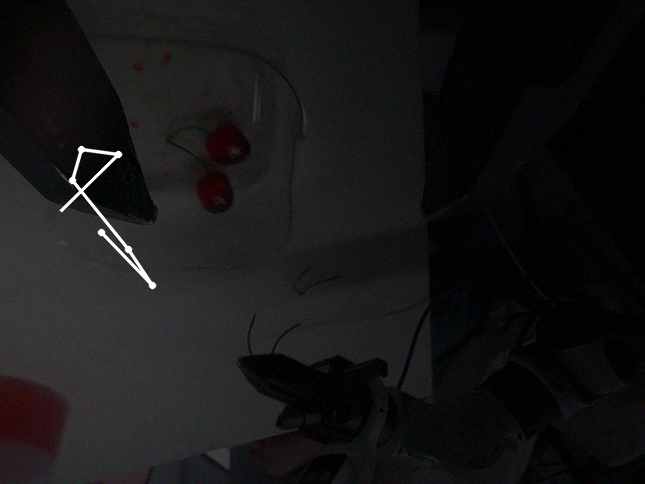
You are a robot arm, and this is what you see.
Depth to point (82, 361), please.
45.6 centimeters.

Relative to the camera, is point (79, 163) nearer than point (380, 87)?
Yes.

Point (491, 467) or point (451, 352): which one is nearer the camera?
Point (491, 467).

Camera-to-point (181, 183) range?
31.4 centimeters.

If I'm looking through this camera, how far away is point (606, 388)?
32.5 centimeters.

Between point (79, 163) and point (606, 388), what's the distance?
40.2 centimeters.

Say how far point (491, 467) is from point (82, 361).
43.4 centimeters.

